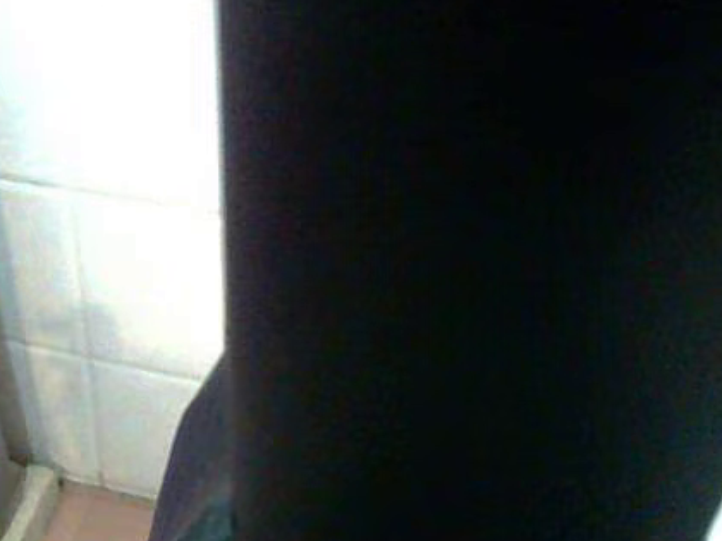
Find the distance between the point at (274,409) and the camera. Its depth is about 2.9 inches.
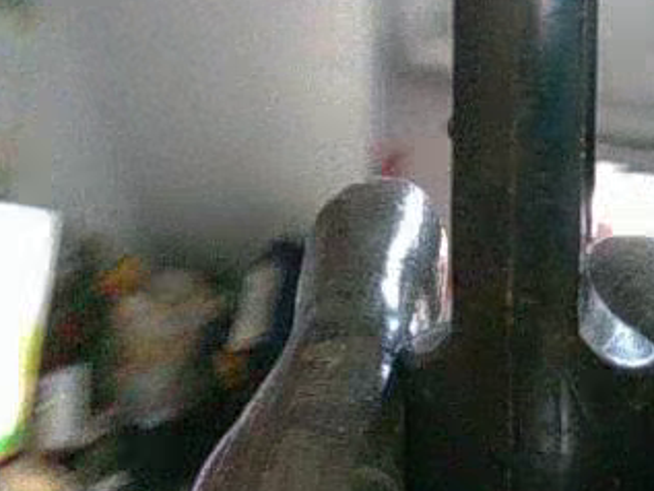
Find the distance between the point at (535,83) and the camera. Its depth is about 2.4 inches.
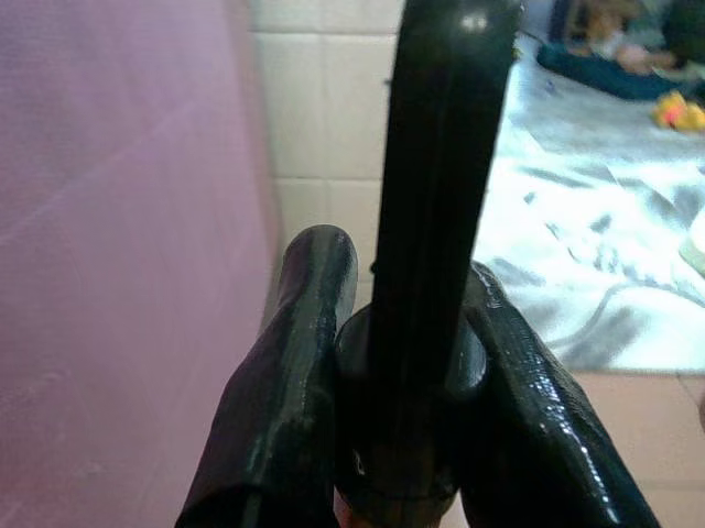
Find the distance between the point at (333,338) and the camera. Its depth is about 2.7 inches.
